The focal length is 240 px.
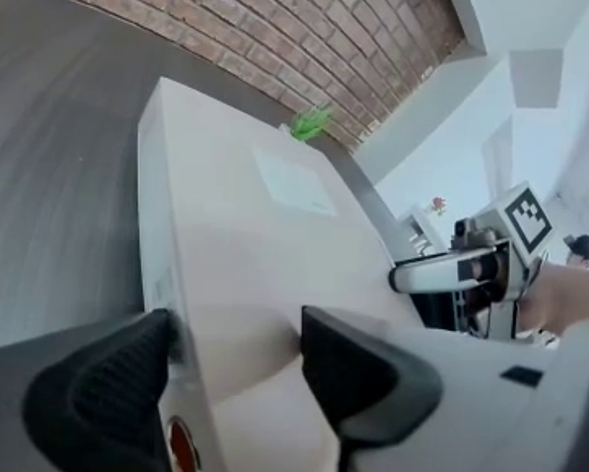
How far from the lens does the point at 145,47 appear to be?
334 millimetres

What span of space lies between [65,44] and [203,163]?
36.6 cm

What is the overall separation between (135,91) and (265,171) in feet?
0.901

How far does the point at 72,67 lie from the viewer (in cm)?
17.9

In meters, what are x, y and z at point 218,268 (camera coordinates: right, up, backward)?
(-0.030, -0.014, -0.096)

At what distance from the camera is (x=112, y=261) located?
144 millimetres

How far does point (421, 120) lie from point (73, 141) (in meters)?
1.073

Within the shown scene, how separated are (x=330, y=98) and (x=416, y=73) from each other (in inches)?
15.35

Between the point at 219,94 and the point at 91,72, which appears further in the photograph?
the point at 219,94

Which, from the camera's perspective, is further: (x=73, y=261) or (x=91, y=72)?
(x=91, y=72)

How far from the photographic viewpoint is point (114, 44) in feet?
0.879

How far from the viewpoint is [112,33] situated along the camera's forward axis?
0.281 metres

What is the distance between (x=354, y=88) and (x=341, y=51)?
159mm

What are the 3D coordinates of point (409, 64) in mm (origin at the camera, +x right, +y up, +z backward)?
(465, 606, -773)

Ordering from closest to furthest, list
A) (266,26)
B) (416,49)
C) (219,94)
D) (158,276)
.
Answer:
1. (158,276)
2. (219,94)
3. (266,26)
4. (416,49)

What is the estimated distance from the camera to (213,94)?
41.3 cm

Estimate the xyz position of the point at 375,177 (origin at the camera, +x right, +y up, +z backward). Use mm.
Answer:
(337, 229, -999)

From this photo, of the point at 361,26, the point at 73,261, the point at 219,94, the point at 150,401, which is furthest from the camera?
the point at 361,26

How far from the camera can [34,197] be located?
0.366ft

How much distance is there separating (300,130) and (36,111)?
1.295 feet

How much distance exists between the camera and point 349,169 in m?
0.799

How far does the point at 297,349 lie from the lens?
0.106 metres

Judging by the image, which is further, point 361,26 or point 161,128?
point 361,26
